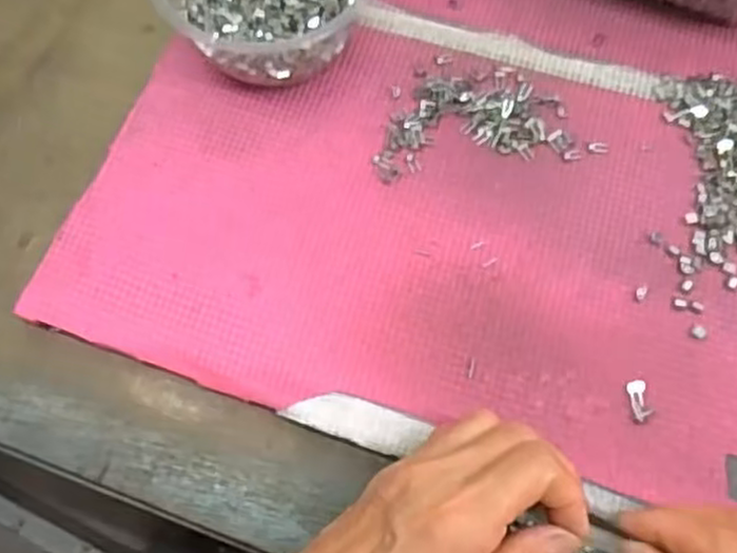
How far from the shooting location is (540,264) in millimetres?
392

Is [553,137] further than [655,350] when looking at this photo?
Yes

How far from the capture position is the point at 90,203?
1.341 feet

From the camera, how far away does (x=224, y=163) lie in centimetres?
41.4

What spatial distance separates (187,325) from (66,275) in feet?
0.215

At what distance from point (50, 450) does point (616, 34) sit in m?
0.368

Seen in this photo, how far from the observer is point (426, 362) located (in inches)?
14.76

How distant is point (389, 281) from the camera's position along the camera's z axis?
0.390 meters

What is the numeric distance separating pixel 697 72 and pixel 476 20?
125mm

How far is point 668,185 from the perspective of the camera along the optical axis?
406mm

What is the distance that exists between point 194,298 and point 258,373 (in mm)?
50

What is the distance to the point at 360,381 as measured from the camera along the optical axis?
0.372m

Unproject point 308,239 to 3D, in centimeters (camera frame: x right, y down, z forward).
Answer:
(-3.0, -1.9, 39.9)

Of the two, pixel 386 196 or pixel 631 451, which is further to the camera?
pixel 386 196

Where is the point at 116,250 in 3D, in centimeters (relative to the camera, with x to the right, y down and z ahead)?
(-12.6, -1.3, 39.6)

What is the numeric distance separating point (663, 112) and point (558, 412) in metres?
0.175

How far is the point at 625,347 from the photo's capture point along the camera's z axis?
37.5cm

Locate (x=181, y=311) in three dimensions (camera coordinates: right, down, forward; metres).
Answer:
(-0.091, 0.017, 0.386)

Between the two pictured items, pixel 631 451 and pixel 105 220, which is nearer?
pixel 631 451

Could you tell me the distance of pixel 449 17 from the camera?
1.468 ft

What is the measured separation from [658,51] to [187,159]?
26.6 cm
